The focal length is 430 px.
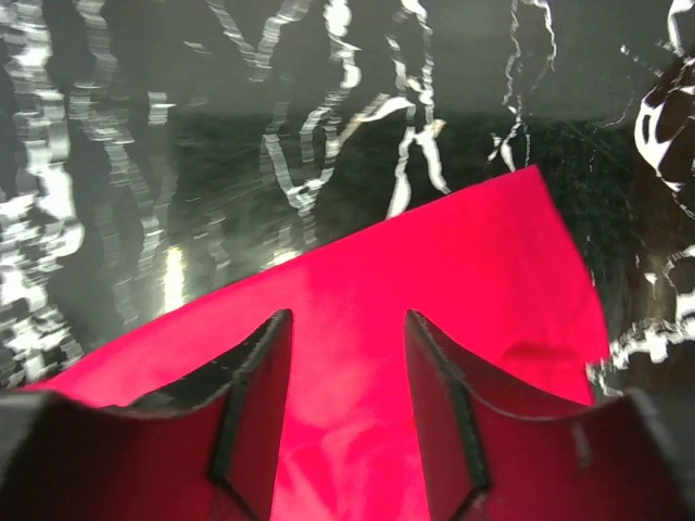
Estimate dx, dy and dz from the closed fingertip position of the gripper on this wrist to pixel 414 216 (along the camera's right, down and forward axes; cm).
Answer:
(3.0, -4.2, 4.6)

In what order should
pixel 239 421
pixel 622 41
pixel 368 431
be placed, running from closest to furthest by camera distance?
pixel 239 421 → pixel 622 41 → pixel 368 431

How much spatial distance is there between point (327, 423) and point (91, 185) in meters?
0.183

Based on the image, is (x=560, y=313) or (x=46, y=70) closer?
(x=560, y=313)

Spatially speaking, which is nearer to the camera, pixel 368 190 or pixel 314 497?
pixel 368 190

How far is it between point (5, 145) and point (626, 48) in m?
0.317

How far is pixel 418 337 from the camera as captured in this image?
0.122 metres

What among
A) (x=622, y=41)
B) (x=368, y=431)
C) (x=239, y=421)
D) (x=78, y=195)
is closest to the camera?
(x=239, y=421)

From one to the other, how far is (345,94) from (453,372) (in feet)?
0.480

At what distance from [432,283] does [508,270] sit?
34mm

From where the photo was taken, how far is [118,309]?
0.244 m

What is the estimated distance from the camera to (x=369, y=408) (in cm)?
21.2

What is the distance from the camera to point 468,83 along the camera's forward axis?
0.181 m

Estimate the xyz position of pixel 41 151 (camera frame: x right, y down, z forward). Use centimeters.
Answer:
(-17.5, -6.4, 23.7)

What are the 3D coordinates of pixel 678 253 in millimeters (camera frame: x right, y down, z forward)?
(135, -5, 174)

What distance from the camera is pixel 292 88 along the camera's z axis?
19.9cm

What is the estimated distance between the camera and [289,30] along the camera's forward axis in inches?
7.66

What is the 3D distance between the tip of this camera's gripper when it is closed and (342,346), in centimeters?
6.6

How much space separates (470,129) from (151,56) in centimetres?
16.2

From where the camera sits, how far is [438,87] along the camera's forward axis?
184 millimetres

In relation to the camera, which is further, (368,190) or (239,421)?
(368,190)

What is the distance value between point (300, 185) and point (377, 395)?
0.110 m

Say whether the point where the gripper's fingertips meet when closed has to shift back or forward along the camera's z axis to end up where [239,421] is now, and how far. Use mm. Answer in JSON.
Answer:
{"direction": "back", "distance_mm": 69}

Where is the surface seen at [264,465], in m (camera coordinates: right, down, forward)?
(-0.021, 0.049, 0.103)

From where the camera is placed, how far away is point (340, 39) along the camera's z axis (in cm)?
19.0

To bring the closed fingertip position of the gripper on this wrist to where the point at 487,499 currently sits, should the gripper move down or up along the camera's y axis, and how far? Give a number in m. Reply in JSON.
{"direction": "down", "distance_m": 0.018}

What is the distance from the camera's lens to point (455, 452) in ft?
0.261
